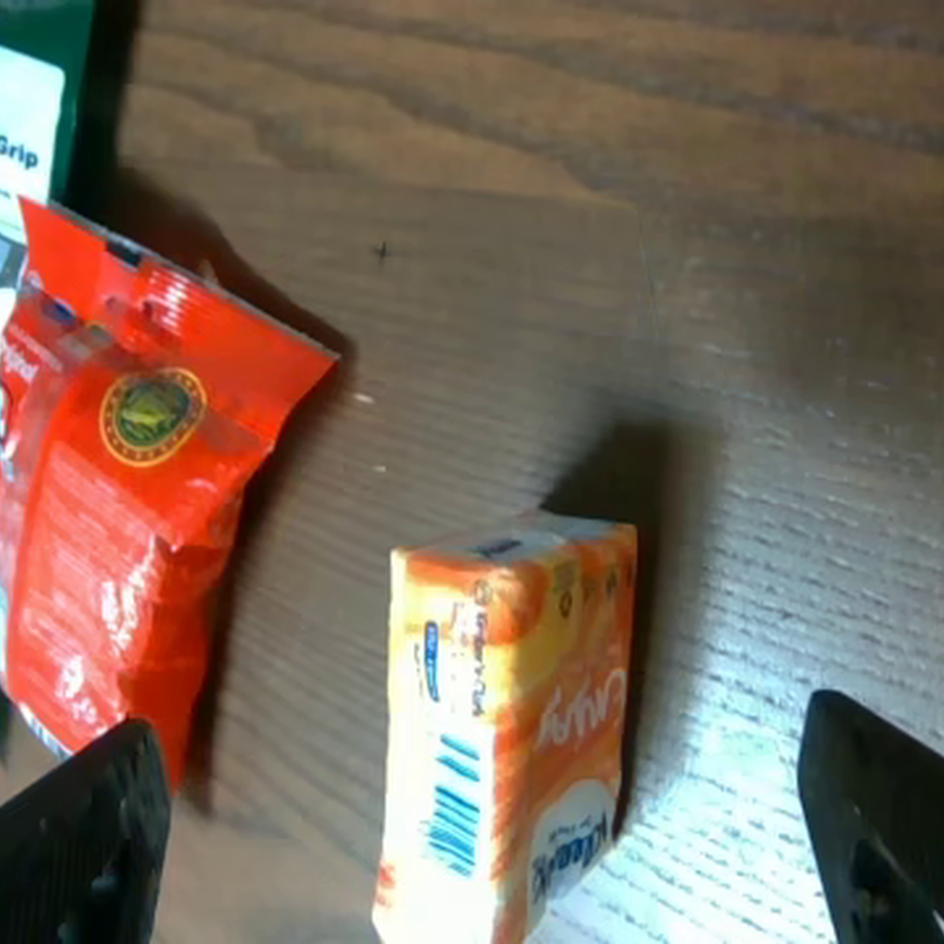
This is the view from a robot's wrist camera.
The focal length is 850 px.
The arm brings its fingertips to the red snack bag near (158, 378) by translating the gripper 8 centimetres left, 0 centimetres up and 14 centimetres forward.
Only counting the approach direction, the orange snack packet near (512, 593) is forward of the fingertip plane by 4 centimetres.
